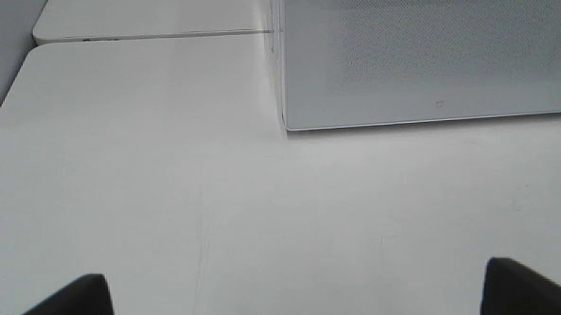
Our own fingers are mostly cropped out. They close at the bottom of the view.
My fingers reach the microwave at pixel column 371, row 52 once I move 7.3 centimeters to the right, 3.2 centimeters up and 36.2 centimeters forward.
